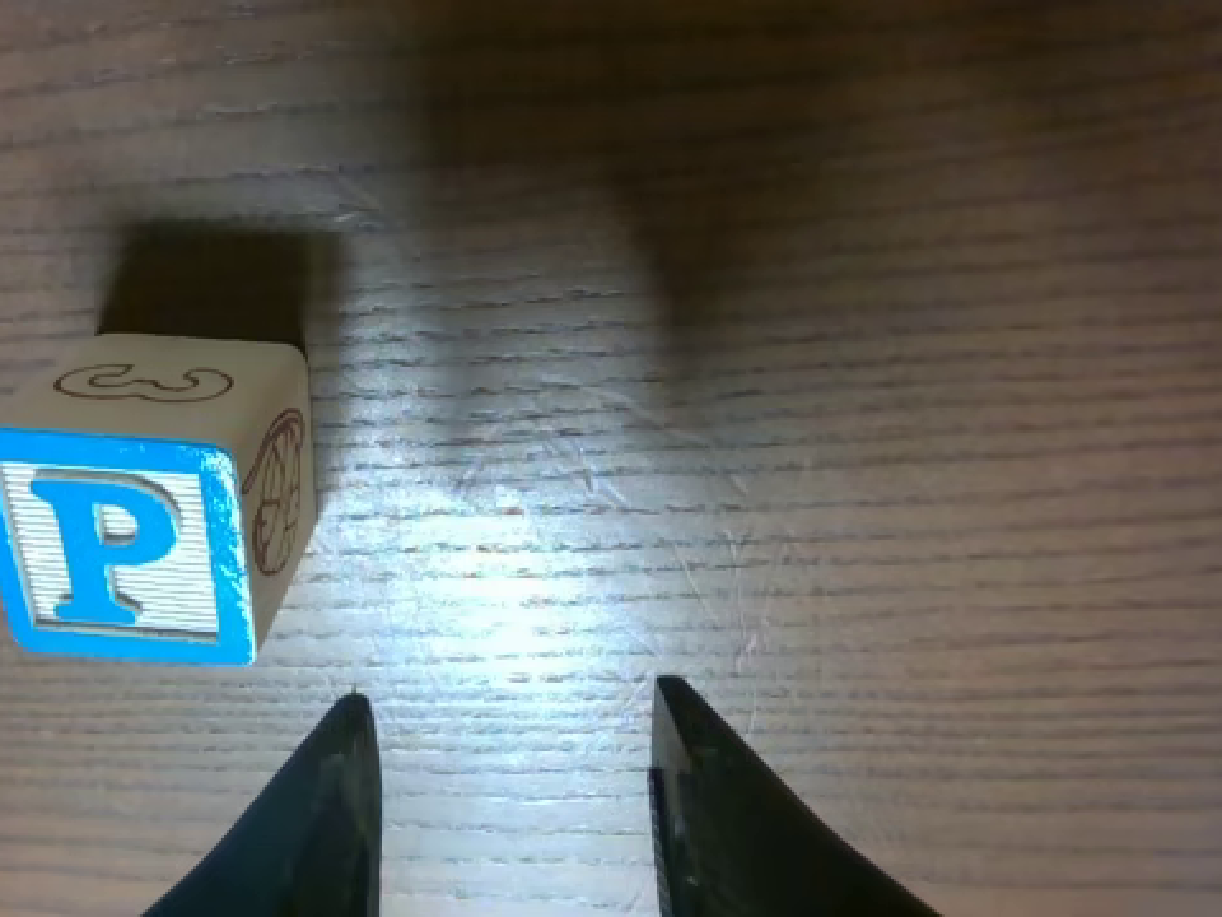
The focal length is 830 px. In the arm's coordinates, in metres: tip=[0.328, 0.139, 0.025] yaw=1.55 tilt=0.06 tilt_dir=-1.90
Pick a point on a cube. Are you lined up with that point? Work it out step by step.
Cube: at (136, 462)
Where the gripper would land: (506, 589)
Offset right in the image ≈ -0.038 m
Offset up in the image ≈ 0.034 m
Image right, in the arm's axes = (cos(yaw), sin(yaw)) = (cos(1.55), sin(1.55)) = (0.021, 1.000)
Image up, in the arm's axes = (-sin(yaw), cos(yaw)) = (-1.000, 0.021)
Move = offset right × image right + offset up × image up = -0.038 × (0.021, 1.000) + 0.034 × (-1.000, 0.021) = (-0.035, -0.037) m
New position = tip + move = (0.328, 0.139) + (-0.035, -0.037) = (0.293, 0.102) m
Length of the move = √((-0.035)² + (-0.037)²) = 0.051 m
Lined up (within 0.02 m)? 0.051 ≥ 0.02, so no
